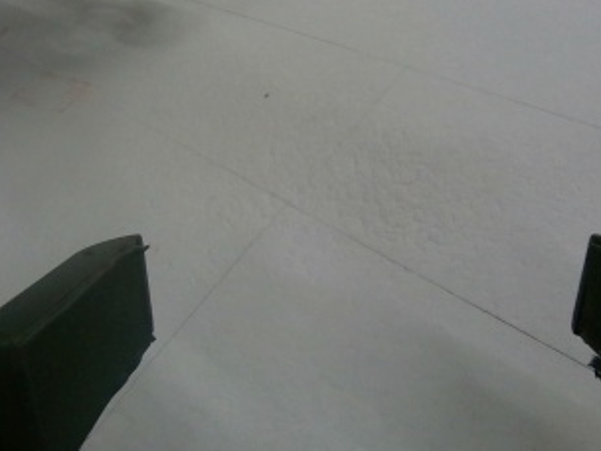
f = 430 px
Measure the straight-line distance from the point at (208, 303) to the point at (107, 426). [metres] Digits only.
Answer:
0.050
What is the Euclidean distance between the point at (232, 46) and the point at (455, 93)? [metres] Digits only.
Answer:
0.125
how far is it the point at (410, 355) to the point at (131, 105)
[metres] Digits only.
Answer:
0.187
what depth is the point at (208, 303) at
[metres] Digits only.
Answer:
0.159
Is the camera more than 0.5 metres away from the point at (232, 46)?
Answer:
No.
Which is nearer to us in this shot, the point at (410, 355) or the point at (131, 105)?
Answer:
point at (410, 355)
Out of the point at (107, 426) and the point at (137, 22), which one is the farther away?
Answer:
point at (137, 22)
